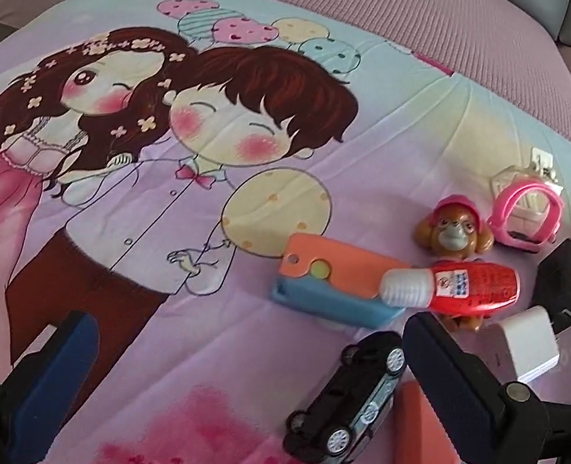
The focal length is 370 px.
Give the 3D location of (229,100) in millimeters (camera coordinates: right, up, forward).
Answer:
(-40, 96, 254)

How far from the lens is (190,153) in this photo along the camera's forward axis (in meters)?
0.231

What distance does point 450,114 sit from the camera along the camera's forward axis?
0.286 m

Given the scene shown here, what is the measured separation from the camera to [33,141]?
0.713ft

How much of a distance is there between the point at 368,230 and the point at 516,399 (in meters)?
0.155

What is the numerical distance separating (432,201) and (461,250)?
2.05 inches

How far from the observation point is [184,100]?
9.81 inches

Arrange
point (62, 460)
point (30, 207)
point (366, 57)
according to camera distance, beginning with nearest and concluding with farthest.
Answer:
point (62, 460), point (30, 207), point (366, 57)

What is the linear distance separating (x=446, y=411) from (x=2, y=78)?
0.396m

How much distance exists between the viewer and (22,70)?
0.818ft

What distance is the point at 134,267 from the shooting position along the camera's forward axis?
0.185m

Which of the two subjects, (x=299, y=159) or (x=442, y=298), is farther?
(x=299, y=159)

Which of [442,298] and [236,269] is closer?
[442,298]

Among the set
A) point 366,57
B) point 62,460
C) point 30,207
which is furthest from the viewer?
point 366,57

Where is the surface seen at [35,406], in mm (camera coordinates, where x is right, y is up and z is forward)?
(-56, -42, 63)

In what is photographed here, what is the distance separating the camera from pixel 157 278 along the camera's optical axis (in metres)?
0.184

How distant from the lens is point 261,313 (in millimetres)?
184

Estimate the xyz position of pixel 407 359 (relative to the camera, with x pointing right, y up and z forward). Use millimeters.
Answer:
(41, -42, 112)

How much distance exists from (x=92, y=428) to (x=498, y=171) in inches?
12.78

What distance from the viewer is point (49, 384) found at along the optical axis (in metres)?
0.072

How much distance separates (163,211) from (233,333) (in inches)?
3.30

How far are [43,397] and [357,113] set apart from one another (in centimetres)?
26.5
